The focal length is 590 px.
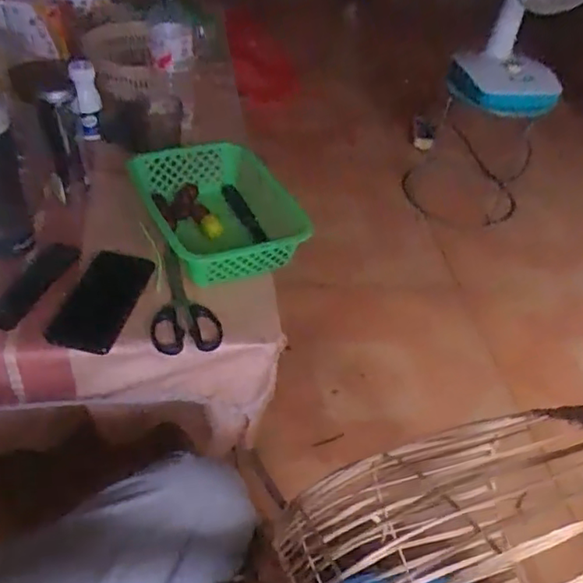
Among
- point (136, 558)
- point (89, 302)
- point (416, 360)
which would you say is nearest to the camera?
point (136, 558)

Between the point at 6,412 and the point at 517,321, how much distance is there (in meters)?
1.15

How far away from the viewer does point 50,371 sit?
64.0cm

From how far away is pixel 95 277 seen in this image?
2.293 feet

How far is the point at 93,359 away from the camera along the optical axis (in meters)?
0.65

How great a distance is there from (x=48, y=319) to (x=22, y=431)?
0.17 metres

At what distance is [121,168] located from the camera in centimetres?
86.3

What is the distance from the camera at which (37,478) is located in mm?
739

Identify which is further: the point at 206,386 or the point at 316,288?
the point at 316,288

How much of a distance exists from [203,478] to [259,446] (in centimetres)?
68.1

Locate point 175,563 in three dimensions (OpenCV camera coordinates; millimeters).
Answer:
(-89, 209, 426)

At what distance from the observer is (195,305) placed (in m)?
0.70

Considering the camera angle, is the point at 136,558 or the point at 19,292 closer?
the point at 136,558

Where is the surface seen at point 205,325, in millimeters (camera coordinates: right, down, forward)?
(-100, 40, 676)

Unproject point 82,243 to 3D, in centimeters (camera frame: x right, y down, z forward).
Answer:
(-27.2, -6.1, 75.9)

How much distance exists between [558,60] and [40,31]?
1.25 meters

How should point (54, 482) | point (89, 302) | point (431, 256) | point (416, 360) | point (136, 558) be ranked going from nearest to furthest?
point (136, 558)
point (89, 302)
point (54, 482)
point (416, 360)
point (431, 256)

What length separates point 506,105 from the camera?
153.0 cm

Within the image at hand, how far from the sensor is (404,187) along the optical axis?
185.5cm

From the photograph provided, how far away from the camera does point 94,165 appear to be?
848mm

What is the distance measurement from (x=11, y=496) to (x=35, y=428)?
11.7 cm

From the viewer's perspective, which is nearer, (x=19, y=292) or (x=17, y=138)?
(x=19, y=292)

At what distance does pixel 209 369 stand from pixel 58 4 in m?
0.81
